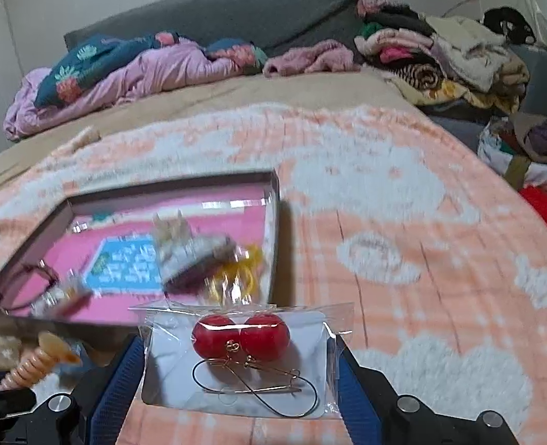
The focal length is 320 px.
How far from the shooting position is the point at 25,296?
267 mm

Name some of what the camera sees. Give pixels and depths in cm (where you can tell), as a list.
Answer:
- orange-and-white blanket (417, 283): 24.9 cm
- quilt (134, 71): 133.7 cm
- hair tie (36, 368)
- tray (272, 212)

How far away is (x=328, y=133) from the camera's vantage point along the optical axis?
592mm

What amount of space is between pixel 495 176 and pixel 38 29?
3183 mm

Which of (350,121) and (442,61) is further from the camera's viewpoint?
(442,61)

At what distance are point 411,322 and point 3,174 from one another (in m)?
1.209

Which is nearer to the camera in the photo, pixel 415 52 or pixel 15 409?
pixel 15 409

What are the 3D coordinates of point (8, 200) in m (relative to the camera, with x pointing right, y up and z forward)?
(-0.596, 0.072, 0.536)

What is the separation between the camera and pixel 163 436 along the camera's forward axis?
0.519ft

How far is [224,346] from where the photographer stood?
97 millimetres

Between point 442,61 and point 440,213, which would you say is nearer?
point 440,213

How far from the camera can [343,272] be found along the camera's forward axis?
0.266 m

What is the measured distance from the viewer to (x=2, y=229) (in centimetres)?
38.5

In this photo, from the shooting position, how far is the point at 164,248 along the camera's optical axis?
27.1 centimetres

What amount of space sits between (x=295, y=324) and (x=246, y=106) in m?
0.786

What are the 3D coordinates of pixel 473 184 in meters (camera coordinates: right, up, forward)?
(0.279, 0.061, 0.377)

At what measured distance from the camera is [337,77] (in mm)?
1198

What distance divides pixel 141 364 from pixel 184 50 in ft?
5.297
